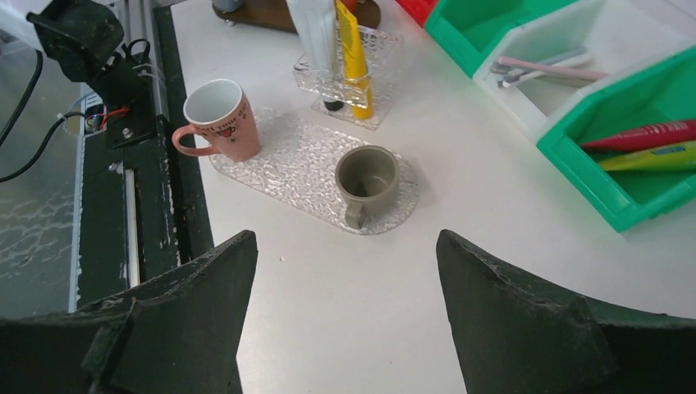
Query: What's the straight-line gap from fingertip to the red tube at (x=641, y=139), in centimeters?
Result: approx 38 cm
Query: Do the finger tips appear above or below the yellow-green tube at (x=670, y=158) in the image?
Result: In the image, the finger tips are below the yellow-green tube at (x=670, y=158).
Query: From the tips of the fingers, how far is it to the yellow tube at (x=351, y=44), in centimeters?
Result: 28 cm in a straight line.
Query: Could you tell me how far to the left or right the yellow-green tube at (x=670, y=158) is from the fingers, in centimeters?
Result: Roughly 32 cm right for the yellow-green tube at (x=670, y=158).
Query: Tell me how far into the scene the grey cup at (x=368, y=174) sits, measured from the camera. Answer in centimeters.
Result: The depth is 40 cm.
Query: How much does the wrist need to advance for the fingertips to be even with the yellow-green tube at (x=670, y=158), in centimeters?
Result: Approx. 17 cm.
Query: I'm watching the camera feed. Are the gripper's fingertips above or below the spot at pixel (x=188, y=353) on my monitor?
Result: The gripper's fingertips appear above the spot at pixel (x=188, y=353) in the picture.
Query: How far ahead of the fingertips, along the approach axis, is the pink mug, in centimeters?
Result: 22 cm.
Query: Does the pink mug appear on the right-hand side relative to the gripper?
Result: no
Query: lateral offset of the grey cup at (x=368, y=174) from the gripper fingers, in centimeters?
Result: That's 2 cm right.
